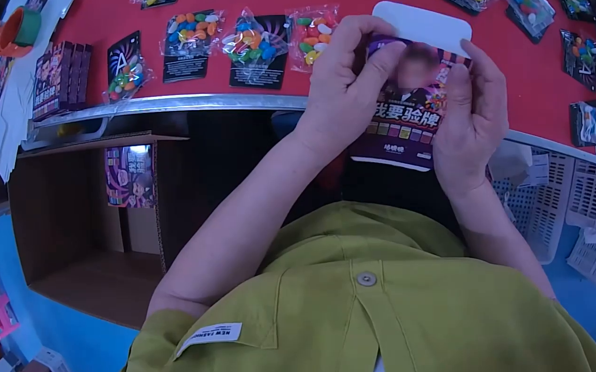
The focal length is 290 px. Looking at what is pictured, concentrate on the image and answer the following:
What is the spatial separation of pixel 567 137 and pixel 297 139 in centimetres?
35.4

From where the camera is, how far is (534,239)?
0.841 metres

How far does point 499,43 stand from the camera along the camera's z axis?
0.256 meters

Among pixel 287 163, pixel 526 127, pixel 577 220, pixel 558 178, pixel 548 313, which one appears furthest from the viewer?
pixel 558 178

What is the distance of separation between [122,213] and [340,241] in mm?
856

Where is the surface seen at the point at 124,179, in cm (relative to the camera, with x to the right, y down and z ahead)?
(-50.1, -2.8, 72.0)

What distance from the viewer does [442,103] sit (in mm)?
220

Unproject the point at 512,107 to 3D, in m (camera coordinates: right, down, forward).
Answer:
(0.250, -0.103, 0.270)

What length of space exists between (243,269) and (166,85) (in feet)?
0.773

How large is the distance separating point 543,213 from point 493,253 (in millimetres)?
920

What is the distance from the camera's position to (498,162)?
0.831m

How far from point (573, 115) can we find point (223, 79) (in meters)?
0.450

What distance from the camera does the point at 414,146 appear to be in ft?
0.836

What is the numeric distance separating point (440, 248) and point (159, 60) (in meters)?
0.399

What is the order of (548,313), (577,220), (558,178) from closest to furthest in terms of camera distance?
(548,313) < (577,220) < (558,178)

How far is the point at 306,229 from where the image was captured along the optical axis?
1.015 ft

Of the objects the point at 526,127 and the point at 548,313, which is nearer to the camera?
the point at 548,313

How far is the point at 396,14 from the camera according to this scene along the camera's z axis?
0.195 meters

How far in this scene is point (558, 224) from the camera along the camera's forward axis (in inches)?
28.17

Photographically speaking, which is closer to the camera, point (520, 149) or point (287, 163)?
point (287, 163)

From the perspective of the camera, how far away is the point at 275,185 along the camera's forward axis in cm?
24.3

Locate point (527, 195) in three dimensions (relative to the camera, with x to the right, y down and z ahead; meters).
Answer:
(0.890, 0.019, 0.875)
